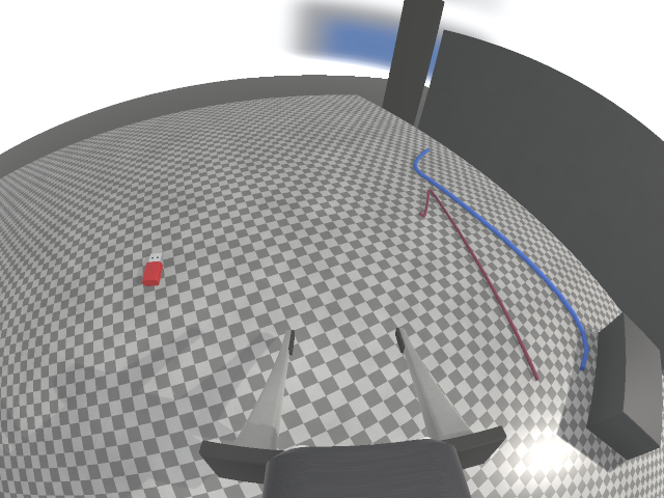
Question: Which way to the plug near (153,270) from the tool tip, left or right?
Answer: left

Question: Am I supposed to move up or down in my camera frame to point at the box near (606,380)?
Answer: down

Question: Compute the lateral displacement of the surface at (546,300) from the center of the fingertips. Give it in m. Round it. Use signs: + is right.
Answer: 0.24

